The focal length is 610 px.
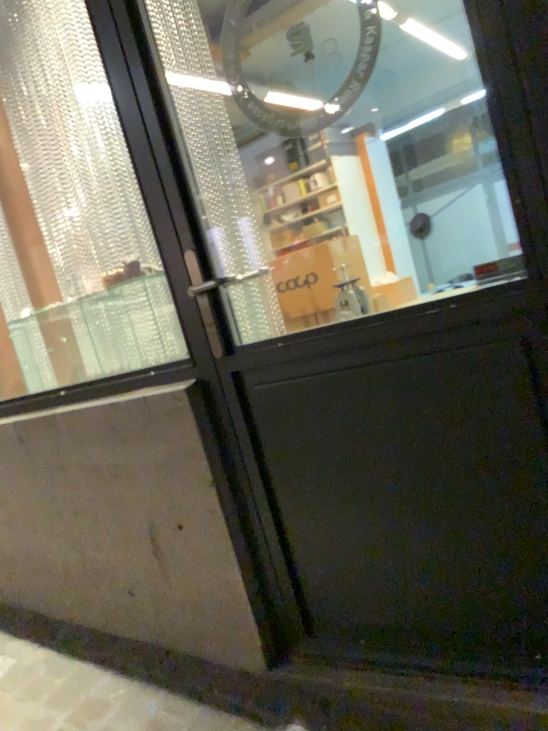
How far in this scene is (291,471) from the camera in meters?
1.56

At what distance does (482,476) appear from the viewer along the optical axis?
1308 millimetres

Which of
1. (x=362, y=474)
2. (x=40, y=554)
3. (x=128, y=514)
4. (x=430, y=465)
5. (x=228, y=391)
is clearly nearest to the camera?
(x=430, y=465)

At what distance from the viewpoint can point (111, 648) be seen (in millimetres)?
1917

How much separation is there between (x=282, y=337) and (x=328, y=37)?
2.19 ft

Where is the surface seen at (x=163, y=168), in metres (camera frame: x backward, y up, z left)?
(-1.55, 0.48, 0.28)

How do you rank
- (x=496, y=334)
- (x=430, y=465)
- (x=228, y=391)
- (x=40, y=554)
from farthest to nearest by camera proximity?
(x=40, y=554) → (x=228, y=391) → (x=430, y=465) → (x=496, y=334)

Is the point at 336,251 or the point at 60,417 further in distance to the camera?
the point at 336,251

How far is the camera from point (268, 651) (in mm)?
1711

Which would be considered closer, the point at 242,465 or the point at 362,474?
the point at 362,474

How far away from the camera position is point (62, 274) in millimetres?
2615

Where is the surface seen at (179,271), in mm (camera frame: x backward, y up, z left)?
(-1559, 220, 236)

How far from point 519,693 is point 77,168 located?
2273mm

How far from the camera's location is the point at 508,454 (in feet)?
4.15

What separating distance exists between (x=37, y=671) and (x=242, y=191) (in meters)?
1.67

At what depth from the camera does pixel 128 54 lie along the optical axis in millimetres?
1514

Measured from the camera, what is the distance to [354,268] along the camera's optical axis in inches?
151

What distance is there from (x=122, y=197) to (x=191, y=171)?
0.86 meters

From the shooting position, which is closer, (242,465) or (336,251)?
(242,465)

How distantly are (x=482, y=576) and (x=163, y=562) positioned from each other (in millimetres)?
921

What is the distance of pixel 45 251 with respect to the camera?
253cm

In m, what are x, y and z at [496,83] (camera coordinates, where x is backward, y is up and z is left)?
(-1.11, 0.50, -0.40)

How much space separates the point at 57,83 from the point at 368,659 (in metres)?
2.31
